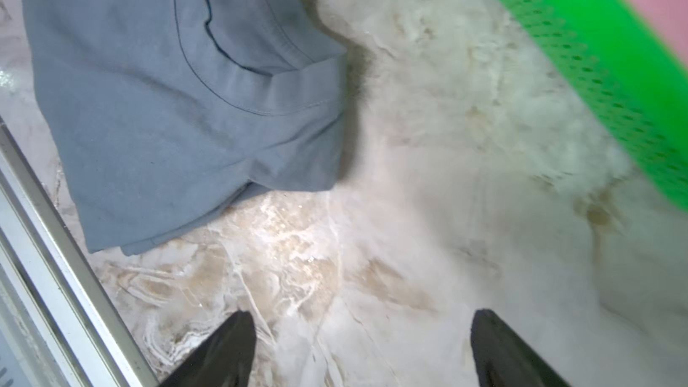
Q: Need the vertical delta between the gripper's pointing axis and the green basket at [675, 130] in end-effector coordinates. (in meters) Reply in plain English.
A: In the tool frame, the up-or-down offset from the tool line to the green basket is 0.055 meters up.
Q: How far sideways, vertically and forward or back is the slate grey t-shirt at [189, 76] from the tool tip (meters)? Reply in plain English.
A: To land the fingertips on the slate grey t-shirt, translate the gripper 0.134 meters left, 0.047 meters up and 0.155 meters forward.
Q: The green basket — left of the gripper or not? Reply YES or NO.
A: NO
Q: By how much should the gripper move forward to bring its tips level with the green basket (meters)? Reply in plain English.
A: Depth-wise, along the approach, the green basket lies in front of the fingers by 0.027 meters.
